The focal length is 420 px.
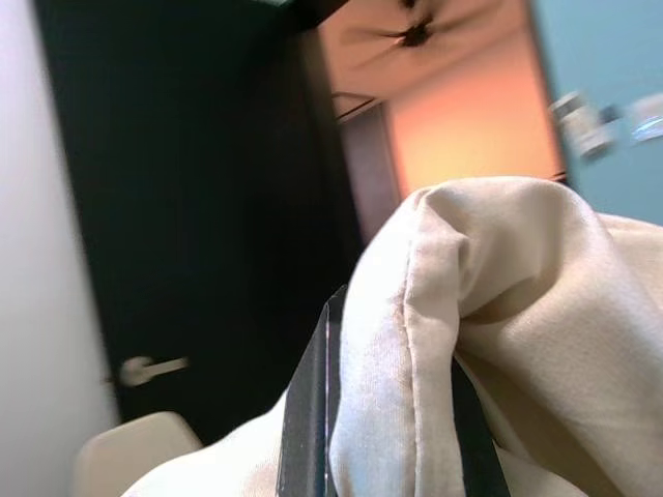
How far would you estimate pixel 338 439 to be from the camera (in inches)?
2.54

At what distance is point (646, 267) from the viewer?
0.084 m

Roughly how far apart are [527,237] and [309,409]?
5.1 cm

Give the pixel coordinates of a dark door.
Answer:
(188,229)

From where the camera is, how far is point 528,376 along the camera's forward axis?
77 millimetres

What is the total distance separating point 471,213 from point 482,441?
39 millimetres

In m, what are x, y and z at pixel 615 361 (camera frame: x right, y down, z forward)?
(0.047, 0.020, 0.069)

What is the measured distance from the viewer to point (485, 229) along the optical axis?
0.254ft

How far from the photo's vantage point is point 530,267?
79 millimetres

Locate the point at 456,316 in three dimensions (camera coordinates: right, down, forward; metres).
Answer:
(0.021, 0.012, 0.071)

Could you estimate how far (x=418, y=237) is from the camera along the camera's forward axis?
7.1 cm

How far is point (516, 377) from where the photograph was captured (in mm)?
80

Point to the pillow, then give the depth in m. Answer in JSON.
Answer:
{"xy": [496, 342], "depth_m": 0.082}

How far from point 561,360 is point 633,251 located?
31 millimetres

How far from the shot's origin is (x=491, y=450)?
0.202ft
